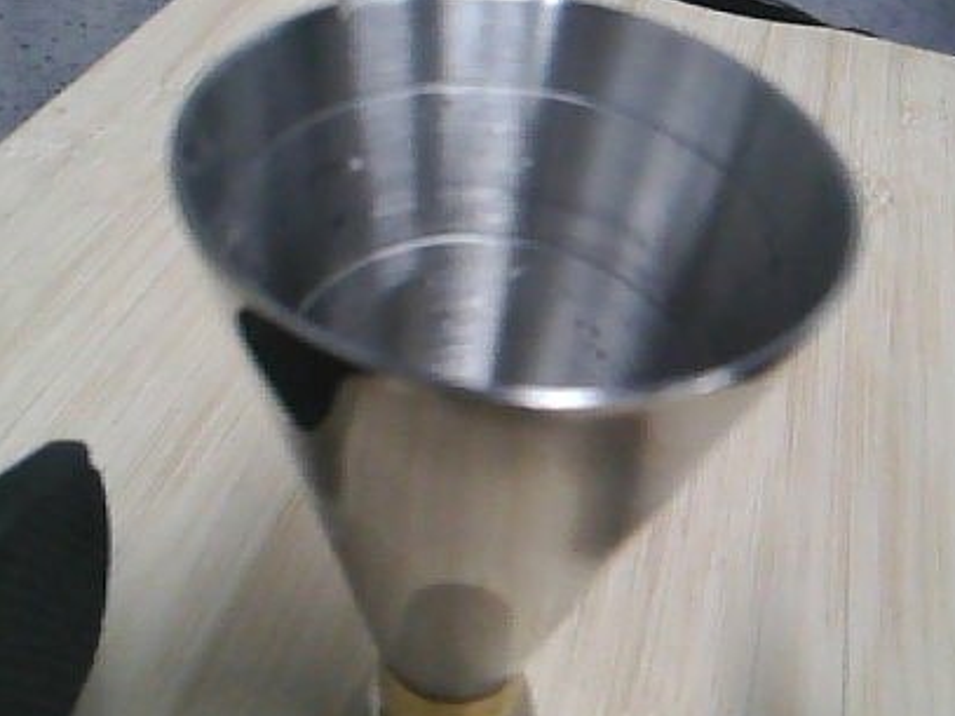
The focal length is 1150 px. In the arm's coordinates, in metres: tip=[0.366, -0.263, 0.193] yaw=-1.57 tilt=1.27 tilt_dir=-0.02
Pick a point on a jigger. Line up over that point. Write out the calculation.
Jigger: pixel (515, 228)
Going straight down, the gripper lands at: (527, 700)
Offset right in the image ≈ -0.007 m
Offset up in the image ≈ 0.011 m
Image right, in the arm's axes = (cos(yaw), sin(yaw)) = (cos(-1.57), sin(-1.57)) = (0.001, -1.000)
Image up, in the arm's axes = (-sin(yaw), cos(yaw)) = (1.000, 0.001)
Move = offset right × image right + offset up × image up = -0.007 × (0.001, -1.000) + 0.011 × (1.000, 0.001) = (0.011, 0.007) m
Target = tip + move = (0.366, -0.263) + (0.011, 0.007) = (0.377, -0.256) m
Distance to move = √(0.011² + 0.007²) = 0.013 m
Lined up before the move (within 0.02 m)? 0.013 < 0.02, so yes
